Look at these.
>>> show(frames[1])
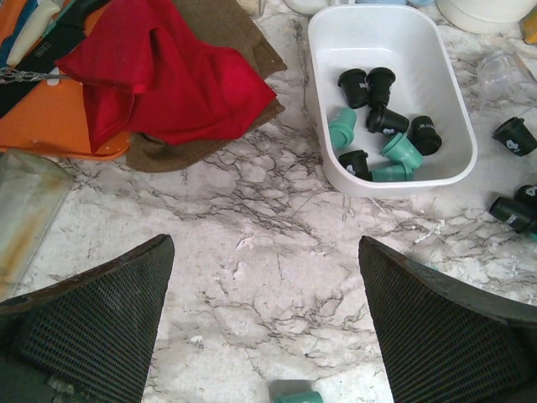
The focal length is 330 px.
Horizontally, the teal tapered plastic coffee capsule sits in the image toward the right.
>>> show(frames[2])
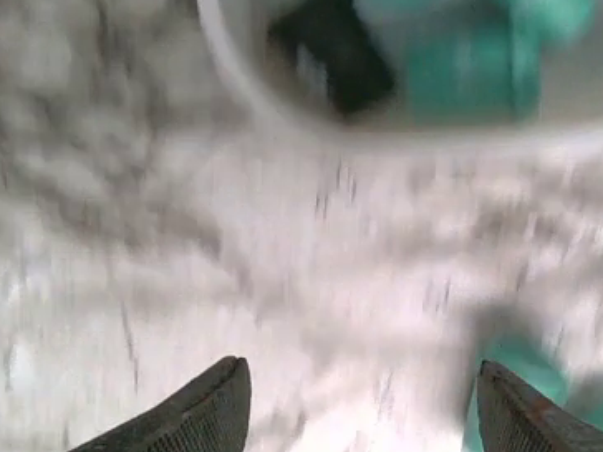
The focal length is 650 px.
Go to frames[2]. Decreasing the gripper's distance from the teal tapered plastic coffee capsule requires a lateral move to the right.
